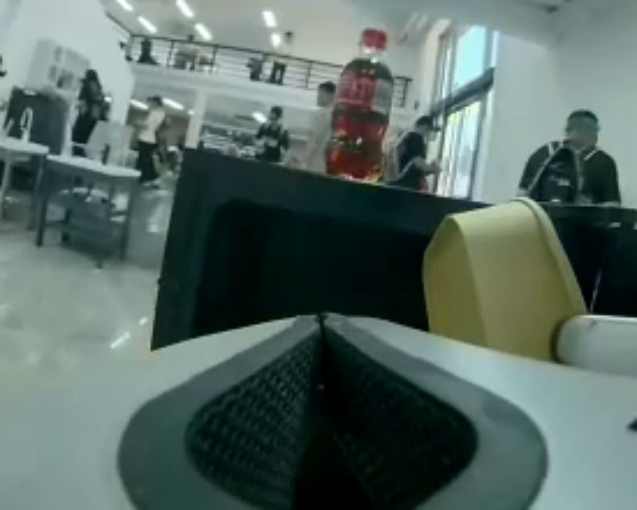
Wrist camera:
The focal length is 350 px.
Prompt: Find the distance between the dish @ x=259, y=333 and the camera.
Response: Not visible

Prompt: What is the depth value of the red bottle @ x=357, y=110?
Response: 0.31 m

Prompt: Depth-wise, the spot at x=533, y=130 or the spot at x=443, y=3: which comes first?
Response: The spot at x=443, y=3

